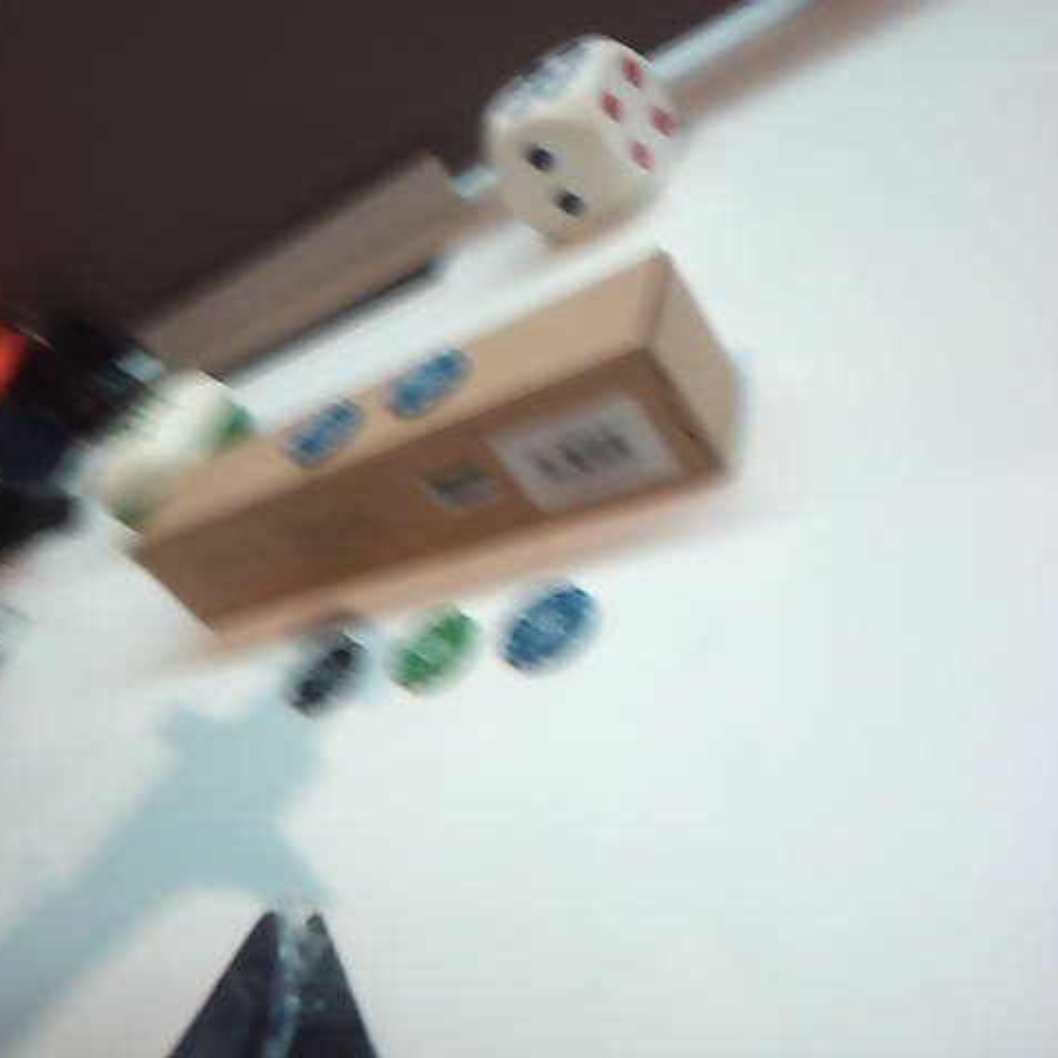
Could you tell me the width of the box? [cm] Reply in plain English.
The physical width of the box comes out to 8.5 cm.

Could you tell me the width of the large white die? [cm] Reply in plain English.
The physical width of the large white die comes out to 11.0 cm.

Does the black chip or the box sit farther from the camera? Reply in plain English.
When the black chip and the box are compared by camera distance, the farther is the black chip.

